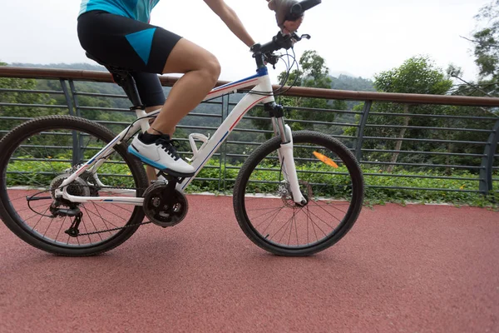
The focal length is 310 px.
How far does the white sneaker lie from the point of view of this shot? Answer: about 4.0ft
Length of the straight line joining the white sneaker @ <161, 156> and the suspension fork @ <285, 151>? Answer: about 1.8ft
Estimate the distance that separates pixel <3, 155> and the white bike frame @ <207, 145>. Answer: about 2.8ft
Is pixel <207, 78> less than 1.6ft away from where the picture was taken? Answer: no
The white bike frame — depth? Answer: about 4.5ft
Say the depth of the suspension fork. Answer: about 4.6ft
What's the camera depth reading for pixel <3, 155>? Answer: about 4.2ft
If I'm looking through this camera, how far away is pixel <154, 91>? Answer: about 4.6ft
